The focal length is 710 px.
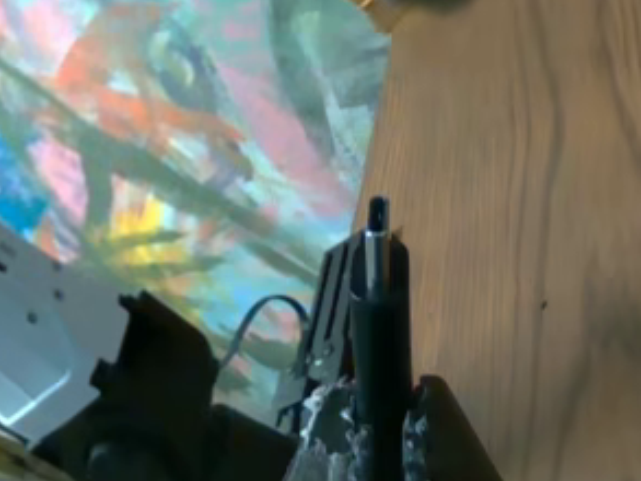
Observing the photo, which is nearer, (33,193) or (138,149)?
(138,149)

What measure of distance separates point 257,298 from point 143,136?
393 mm

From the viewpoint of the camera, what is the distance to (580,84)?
44.7 centimetres

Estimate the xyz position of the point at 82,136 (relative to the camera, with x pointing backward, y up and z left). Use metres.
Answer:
(-1.097, 0.161, 0.361)

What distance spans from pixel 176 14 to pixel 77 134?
30.4 cm

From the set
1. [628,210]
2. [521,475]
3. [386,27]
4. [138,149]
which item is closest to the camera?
[521,475]

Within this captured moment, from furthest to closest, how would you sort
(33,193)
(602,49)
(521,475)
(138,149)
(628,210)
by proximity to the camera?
(33,193) > (138,149) > (602,49) > (628,210) > (521,475)

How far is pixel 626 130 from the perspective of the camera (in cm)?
38.7

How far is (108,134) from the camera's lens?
1.081 metres

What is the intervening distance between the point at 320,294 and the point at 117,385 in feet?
0.707

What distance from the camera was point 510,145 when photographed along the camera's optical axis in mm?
476

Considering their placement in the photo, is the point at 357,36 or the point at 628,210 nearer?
the point at 628,210

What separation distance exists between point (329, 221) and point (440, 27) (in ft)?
1.555

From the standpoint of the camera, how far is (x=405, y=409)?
0.280 feet

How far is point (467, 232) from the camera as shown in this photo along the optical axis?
464 mm

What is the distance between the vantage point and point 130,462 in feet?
1.137

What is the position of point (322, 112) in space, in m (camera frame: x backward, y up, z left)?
(-0.955, 0.175, -0.005)

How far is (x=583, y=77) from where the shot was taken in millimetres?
448

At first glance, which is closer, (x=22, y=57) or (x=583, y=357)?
(x=583, y=357)

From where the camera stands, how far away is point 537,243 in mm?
402

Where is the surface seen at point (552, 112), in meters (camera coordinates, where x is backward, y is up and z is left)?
(-0.455, 0.085, -0.154)

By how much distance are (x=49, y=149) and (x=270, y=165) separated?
1.194 ft

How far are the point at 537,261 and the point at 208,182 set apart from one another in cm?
78.1
